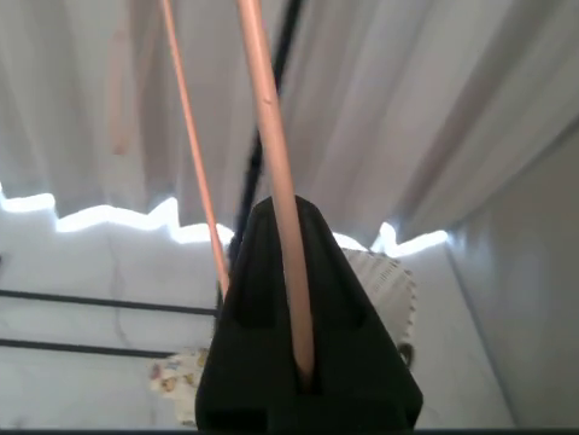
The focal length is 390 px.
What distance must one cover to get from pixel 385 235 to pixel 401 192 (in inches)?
10.43

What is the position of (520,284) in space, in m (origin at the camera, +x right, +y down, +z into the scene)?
(0.712, 0.207, 1.276)

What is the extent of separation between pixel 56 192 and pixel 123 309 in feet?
1.429

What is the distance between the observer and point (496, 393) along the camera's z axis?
1.274 meters

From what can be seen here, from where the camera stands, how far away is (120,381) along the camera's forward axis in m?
1.016

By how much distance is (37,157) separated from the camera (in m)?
1.102

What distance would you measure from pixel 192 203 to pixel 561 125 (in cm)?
110.0

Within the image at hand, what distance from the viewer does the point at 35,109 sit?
39.09 inches

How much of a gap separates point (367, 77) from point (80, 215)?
100.0cm

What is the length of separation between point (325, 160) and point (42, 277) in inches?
36.67

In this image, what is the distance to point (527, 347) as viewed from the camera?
4.023ft

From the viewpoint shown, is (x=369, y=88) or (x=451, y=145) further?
(x=451, y=145)

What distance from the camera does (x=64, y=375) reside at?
0.987 metres

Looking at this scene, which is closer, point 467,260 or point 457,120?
point 457,120

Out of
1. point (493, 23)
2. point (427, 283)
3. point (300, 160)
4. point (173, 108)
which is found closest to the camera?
point (493, 23)

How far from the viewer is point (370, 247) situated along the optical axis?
1.481 meters

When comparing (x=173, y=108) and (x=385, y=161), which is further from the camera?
(x=385, y=161)

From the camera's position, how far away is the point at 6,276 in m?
1.093

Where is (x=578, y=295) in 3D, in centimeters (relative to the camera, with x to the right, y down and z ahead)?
(77.5, 21.0, 112.2)

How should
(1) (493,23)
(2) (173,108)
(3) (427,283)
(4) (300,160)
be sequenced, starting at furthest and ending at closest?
1. (3) (427,283)
2. (4) (300,160)
3. (2) (173,108)
4. (1) (493,23)

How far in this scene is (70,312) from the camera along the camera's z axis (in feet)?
3.560

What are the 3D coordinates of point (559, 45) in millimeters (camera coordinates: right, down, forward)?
(628, -403, 970)

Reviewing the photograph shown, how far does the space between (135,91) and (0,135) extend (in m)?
0.467
